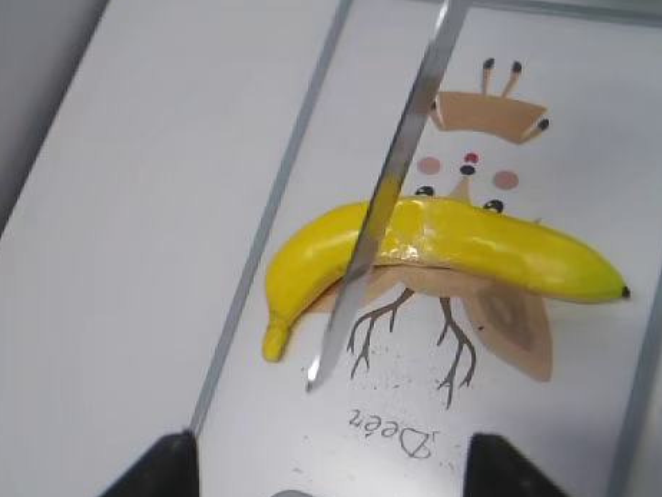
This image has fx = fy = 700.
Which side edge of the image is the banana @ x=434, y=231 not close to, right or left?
left
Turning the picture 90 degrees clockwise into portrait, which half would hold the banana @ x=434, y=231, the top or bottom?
bottom
